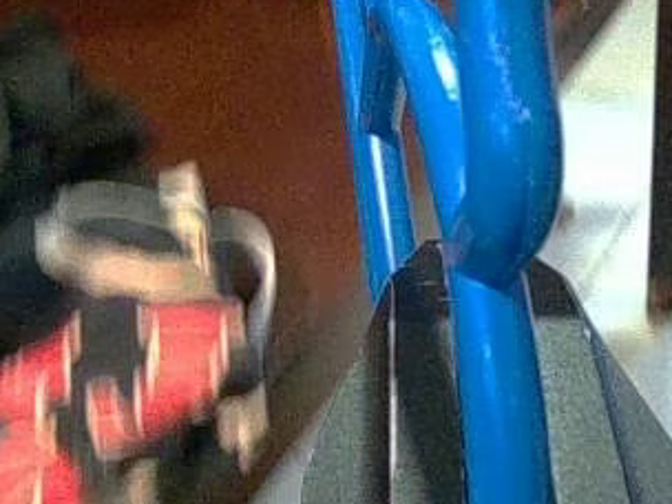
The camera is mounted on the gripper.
Prompt: What's the camera's distance to the surface at column 390, row 427? (Unit: inches) Just the number.
Response: 3.0

Prompt: Distance of the surface at column 533, row 191 from the lens? (Unit: inches) Just the number.
Response: 2.4

Prompt: Is the surface at column 401, row 233 out past 9 inches from the camera? Yes or no?
Response: no

Prompt: Quick one: the surface at column 127, row 396 nearer the lens than the surface at column 432, row 131? Yes or no?
Response: no

